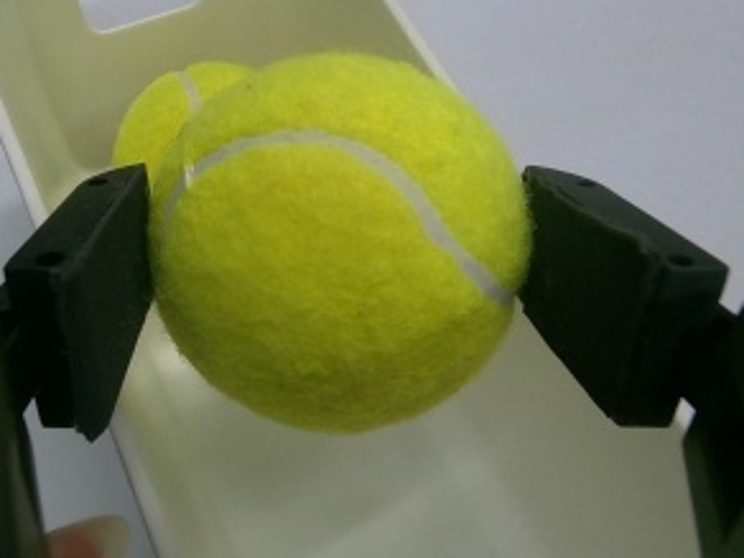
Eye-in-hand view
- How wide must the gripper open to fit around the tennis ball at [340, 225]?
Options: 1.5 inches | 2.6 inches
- 2.6 inches
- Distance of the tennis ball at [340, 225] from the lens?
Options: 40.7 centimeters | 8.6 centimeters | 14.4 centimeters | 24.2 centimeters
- 8.6 centimeters
